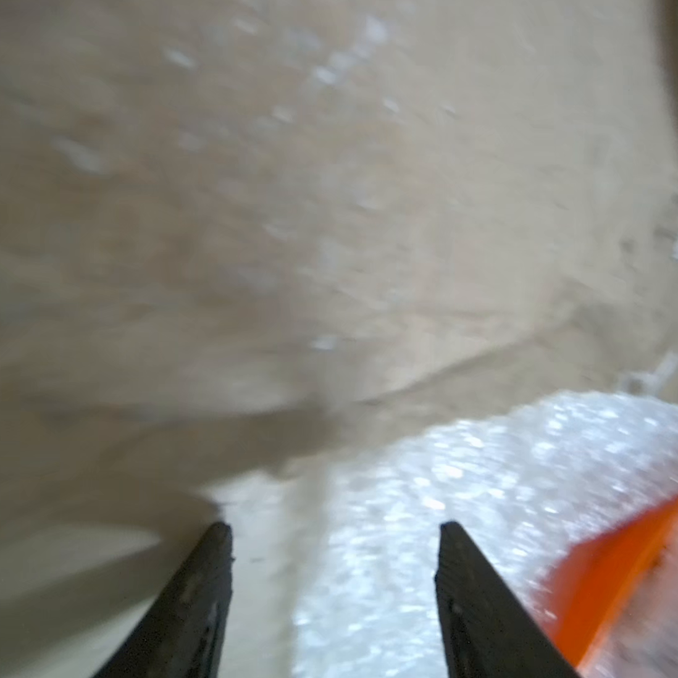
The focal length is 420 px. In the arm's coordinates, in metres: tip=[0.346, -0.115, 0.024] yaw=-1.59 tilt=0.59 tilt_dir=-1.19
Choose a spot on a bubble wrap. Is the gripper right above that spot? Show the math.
Bubble wrap: at (540, 475)
Going straight down, the gripper lands at: (311, 516)
Gap right in the image ≈ 0.095 m
Gap up in the image ≈ -0.022 m (as if seen from straight overhead; perspective puts the point's pixel above the landing spot)
Image right, in the arm's axes = (cos(yaw), sin(yaw)) = (cos(-1.59), sin(-1.59)) = (-0.019, -1.000)
Image up, in the arm's axes = (-sin(yaw), cos(yaw)) = (1.000, -0.019)
Move = gap right · image right + gap up · image up = 0.095 · (-0.019, -1.000) + (-0.022) · (1.000, -0.019) = (-0.024, -0.095) m
Target = tip + move = (0.346, -0.115) + (-0.024, -0.095) = (0.322, -0.210) m
Length of the move = √((-0.024)² + (-0.095)²) = 0.098 m
Lined up (within 0.02 m)? 0.098 ≥ 0.02, so no
